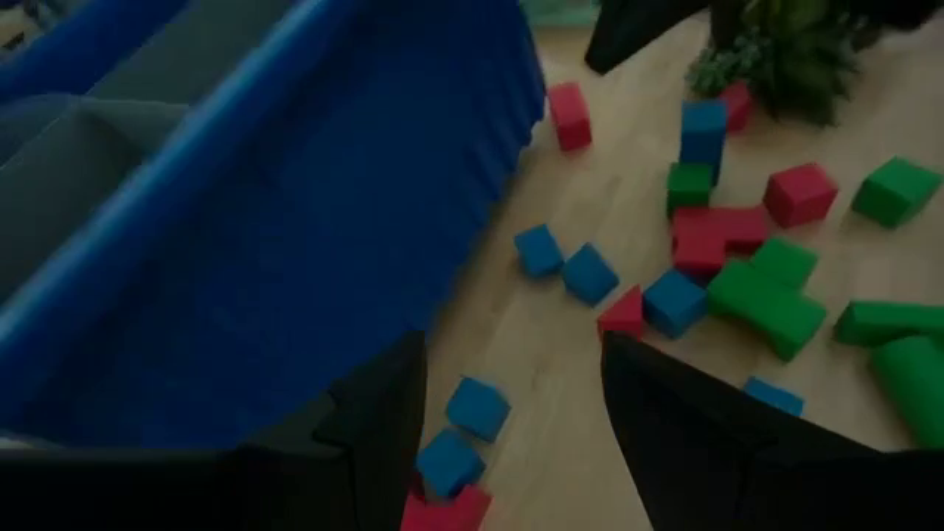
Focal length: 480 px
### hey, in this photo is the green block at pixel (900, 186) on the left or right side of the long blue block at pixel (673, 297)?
Right.

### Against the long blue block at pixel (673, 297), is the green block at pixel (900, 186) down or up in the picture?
Up.

